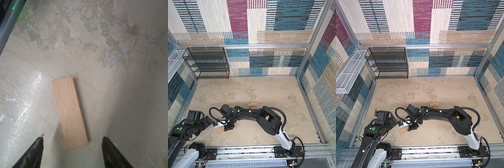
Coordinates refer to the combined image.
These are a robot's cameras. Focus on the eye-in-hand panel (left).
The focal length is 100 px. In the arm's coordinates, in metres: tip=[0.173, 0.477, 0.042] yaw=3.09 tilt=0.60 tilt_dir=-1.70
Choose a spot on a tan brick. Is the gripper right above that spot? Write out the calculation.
Tan brick: pixel (70, 111)
Going straight down, the gripper lands at: (70, 136)
Offset right in the image ≈ 0.000 m
Offset up in the image ≈ 0.025 m
Image right, in the arm's axes = (cos(yaw), sin(yaw)) = (cos(3.09), sin(3.09)) = (-0.999, 0.052)
Image up, in the arm's axes = (-sin(yaw), cos(yaw)) = (-0.052, -0.999)
Move = offset right × image right + offset up × image up = 0.000 × (-0.999, 0.052) + 0.025 × (-0.052, -0.999) = (-0.001, -0.025) m
Target = tip + move = (0.173, 0.477) + (-0.001, -0.025) = (0.172, 0.452) m
Length of the move = √((-0.001)² + (-0.025)²) = 0.025 m
Lined up (within 0.02 m)? 0.025 ≥ 0.02, so no
